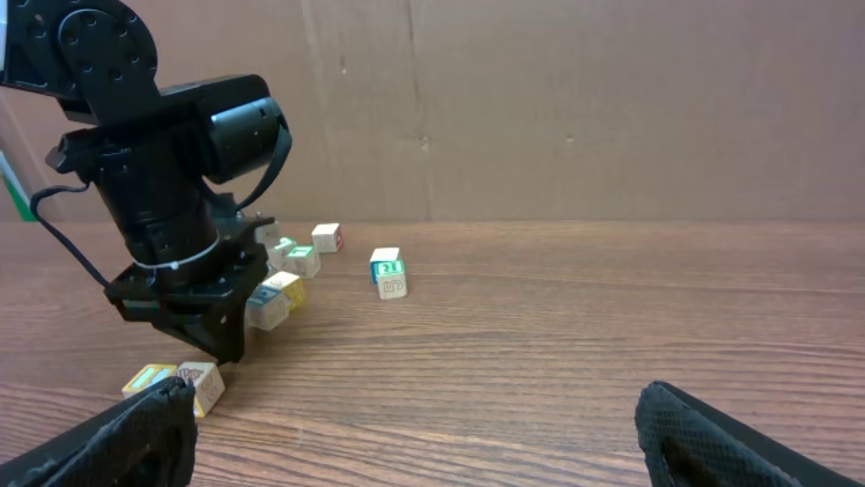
[request] If something struck the ball-marked cube near (199, 372) on its right as seen in the photo, would the ball-marked cube near (199, 372) move toward the edge or the middle of the frame?
[reply] The edge
[request] In pixel coordinates with the origin at the top-left and y increasing downward, which has the larger y value: the ball-marked cube near (199, 372) or the green-faced cube near (392, 283)?
[reply] The ball-marked cube
[request] Pushing the green-faced cube near (392, 283) in a straight line until it touches the ball-marked cube near (199, 372): which way does the green-faced cube near (392, 283) travel in the camera's view, right or left?
[reply] Left
